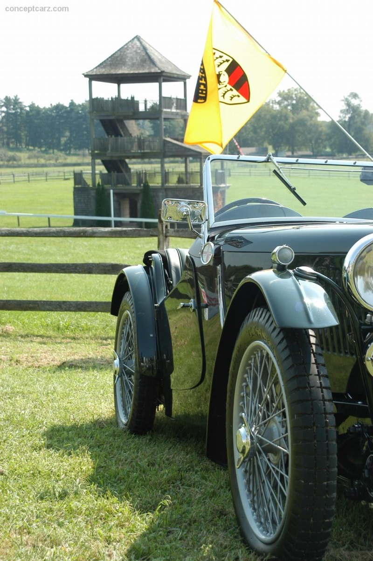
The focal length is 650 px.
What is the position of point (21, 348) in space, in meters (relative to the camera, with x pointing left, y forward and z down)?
(2.01, 7.89, 0.83)

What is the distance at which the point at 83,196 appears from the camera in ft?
165

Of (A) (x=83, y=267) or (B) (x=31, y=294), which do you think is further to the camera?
(B) (x=31, y=294)

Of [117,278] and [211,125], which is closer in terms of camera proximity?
[117,278]

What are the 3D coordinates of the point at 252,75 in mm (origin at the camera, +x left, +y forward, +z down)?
(-697, 6875, -2179)

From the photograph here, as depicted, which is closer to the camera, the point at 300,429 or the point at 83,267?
the point at 300,429

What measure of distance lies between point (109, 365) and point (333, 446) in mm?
4968

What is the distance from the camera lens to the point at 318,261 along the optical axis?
265 cm

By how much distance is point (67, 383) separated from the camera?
599 cm

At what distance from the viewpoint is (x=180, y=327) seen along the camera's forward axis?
3.79 m

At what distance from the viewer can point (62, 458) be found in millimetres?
3844

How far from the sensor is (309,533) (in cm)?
221

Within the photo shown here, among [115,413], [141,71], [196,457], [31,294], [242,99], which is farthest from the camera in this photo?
[141,71]

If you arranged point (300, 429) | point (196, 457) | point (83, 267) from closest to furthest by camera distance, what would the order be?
point (300, 429) → point (196, 457) → point (83, 267)

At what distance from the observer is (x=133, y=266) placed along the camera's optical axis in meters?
4.85

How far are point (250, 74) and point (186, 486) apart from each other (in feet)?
15.9

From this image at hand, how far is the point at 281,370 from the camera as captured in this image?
2.33 metres

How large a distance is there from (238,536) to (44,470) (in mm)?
1337

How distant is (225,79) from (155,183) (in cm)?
4265

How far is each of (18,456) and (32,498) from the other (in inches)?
27.3

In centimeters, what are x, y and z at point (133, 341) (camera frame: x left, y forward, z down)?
(36, 432, 41)

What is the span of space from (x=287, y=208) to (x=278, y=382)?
1.54 metres

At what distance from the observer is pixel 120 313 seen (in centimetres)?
477
